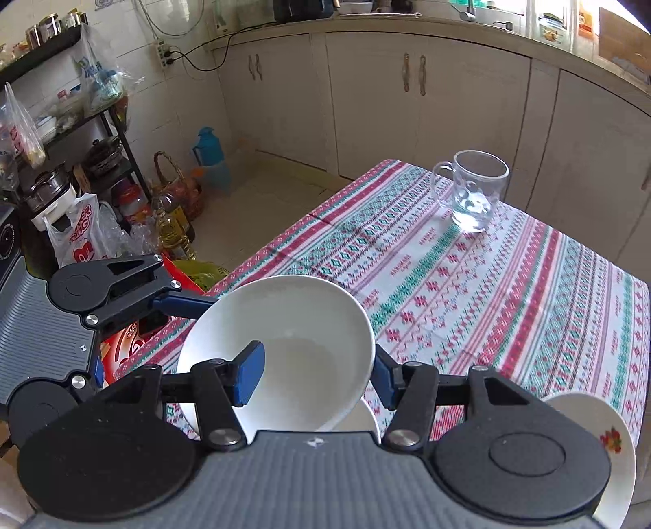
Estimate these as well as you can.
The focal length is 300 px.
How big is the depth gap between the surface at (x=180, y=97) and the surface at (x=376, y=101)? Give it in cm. about 37 cm
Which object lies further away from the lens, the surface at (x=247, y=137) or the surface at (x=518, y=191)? the surface at (x=247, y=137)
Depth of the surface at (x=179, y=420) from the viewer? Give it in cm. about 26 cm
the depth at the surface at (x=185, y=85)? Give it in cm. about 130 cm
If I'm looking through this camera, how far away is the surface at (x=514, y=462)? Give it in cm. about 4 cm
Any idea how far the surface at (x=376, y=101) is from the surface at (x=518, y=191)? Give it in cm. about 59 cm
